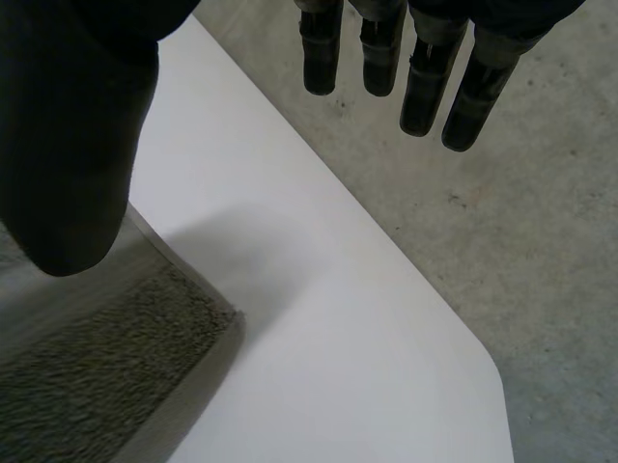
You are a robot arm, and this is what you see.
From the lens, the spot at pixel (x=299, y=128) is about 577 millimeters away.
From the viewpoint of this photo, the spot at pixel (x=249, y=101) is 534 millimeters away.
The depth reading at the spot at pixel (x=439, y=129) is 508 millimeters.
